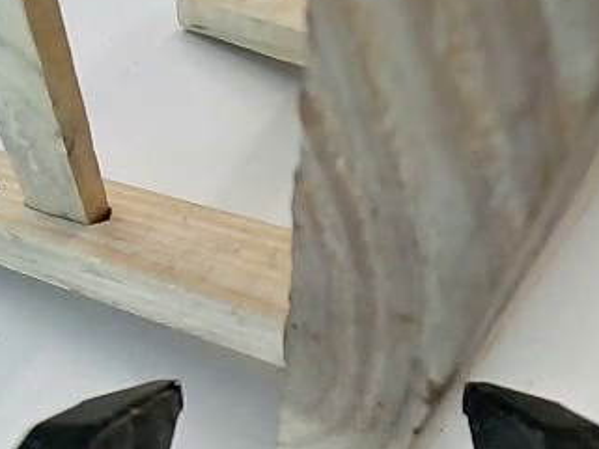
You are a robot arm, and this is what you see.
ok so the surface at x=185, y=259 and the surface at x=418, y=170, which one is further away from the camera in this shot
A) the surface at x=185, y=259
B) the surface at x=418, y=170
A) the surface at x=185, y=259
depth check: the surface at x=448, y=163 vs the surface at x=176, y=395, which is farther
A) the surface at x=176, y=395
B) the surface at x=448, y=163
A) the surface at x=176, y=395
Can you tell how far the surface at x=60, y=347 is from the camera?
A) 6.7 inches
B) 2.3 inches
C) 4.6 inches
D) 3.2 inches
A) 6.7 inches
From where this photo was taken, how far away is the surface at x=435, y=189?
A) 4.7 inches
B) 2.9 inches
B) 2.9 inches
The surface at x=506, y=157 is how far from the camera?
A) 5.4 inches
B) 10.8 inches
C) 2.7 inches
C) 2.7 inches
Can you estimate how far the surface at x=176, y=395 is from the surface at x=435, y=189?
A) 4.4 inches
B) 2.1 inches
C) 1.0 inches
B) 2.1 inches
